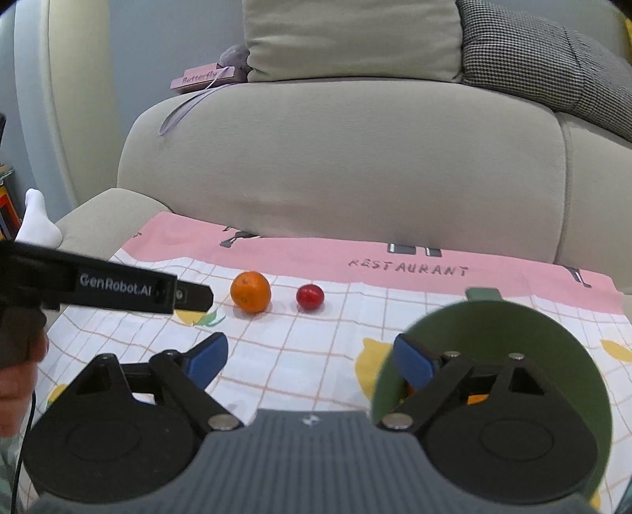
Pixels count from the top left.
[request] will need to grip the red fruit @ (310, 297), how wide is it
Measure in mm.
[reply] Around 32mm across.
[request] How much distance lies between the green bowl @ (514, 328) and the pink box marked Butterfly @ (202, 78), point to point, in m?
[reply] Just about 0.732m.
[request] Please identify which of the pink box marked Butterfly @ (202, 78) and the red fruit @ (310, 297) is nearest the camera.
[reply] The red fruit is the nearer one.
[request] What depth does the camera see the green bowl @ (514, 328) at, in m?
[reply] About 0.205m.
